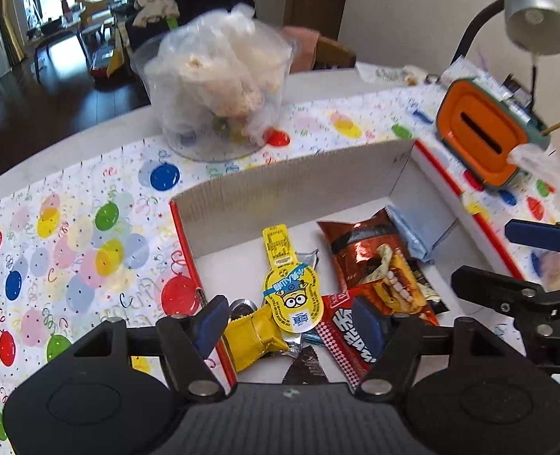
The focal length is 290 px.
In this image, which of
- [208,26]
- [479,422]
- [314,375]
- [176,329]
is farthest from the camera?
[208,26]

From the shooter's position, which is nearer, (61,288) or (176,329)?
(176,329)

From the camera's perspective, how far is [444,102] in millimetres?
433

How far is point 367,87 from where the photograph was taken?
0.571 m

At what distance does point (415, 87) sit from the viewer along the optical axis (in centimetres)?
57.8

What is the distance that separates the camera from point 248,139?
1.325ft

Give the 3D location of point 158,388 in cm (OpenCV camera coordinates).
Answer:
(-2.8, 3.7, 5.6)

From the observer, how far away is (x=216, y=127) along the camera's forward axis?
0.370 meters

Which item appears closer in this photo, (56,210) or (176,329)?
(176,329)

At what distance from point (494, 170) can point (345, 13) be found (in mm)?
927

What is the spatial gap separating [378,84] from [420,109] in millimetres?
114

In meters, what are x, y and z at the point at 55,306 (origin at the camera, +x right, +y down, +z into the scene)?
(-0.273, 0.094, 0.270)

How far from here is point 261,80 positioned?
1.143 feet

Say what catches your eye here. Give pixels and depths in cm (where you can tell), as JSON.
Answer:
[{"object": "cardboard box", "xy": [294, 188], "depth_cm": 30.0}, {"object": "yellow cartoon pouch", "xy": [291, 295], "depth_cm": 26.7}, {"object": "gold wrapper", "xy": [255, 335], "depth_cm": 24.1}, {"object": "balloon-print tablecloth", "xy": [78, 236], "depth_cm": 32.6}, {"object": "red checked bag", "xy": [353, 334]}]

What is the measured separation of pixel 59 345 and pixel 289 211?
315mm

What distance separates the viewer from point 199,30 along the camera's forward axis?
11.09 inches

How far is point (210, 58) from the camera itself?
283 millimetres

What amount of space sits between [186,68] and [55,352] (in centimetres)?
34.8
